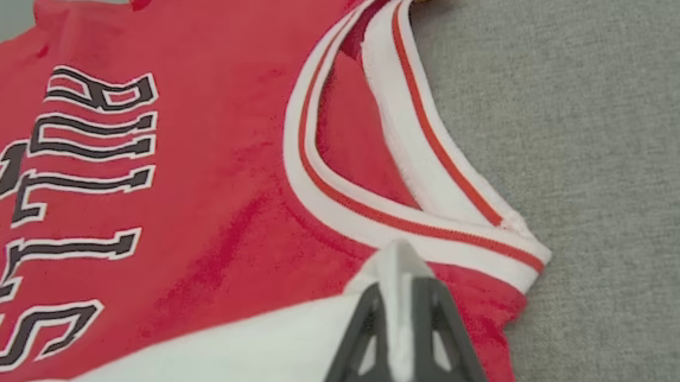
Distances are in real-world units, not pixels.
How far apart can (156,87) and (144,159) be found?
48 millimetres

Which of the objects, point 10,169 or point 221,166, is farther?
point 10,169

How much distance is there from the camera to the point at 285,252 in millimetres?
199

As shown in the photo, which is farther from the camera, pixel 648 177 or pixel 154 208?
pixel 154 208

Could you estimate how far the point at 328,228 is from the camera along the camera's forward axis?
0.192 m

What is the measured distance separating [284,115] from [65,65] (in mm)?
129

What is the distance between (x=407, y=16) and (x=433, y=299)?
172 millimetres

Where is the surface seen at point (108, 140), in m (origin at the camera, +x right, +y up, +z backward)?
(-0.102, 0.022, -0.270)

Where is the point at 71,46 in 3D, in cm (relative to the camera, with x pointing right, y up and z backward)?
(-13.4, 7.1, -31.0)

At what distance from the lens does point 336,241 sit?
0.190 meters

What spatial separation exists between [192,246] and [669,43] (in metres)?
0.184

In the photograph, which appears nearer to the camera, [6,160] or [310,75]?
[310,75]

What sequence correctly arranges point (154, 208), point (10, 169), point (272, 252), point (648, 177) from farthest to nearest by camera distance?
point (10, 169)
point (154, 208)
point (272, 252)
point (648, 177)

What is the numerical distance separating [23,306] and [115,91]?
0.119m

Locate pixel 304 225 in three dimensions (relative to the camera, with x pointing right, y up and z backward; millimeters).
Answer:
(-12, -12, -202)

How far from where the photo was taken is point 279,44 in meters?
0.272

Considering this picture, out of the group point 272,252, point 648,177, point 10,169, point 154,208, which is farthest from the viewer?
point 10,169

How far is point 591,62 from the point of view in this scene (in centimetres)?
21.0

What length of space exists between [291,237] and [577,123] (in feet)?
0.341

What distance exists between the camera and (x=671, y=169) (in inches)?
6.81

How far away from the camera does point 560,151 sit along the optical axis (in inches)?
7.47

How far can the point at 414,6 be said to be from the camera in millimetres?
266

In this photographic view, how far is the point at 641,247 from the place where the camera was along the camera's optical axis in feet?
0.528
